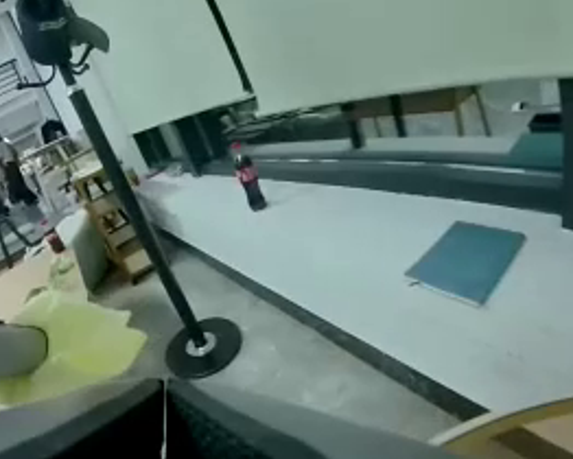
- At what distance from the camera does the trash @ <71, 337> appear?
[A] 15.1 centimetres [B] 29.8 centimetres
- [A] 15.1 centimetres
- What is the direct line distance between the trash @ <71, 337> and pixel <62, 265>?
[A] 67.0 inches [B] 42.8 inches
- [B] 42.8 inches
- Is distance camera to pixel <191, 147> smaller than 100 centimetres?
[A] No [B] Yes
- [A] No
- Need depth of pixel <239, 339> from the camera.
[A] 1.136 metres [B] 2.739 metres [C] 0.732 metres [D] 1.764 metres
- [A] 1.136 metres
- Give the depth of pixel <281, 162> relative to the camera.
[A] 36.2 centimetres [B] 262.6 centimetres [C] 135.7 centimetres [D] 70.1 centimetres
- [C] 135.7 centimetres
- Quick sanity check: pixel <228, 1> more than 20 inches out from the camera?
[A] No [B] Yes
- [B] Yes
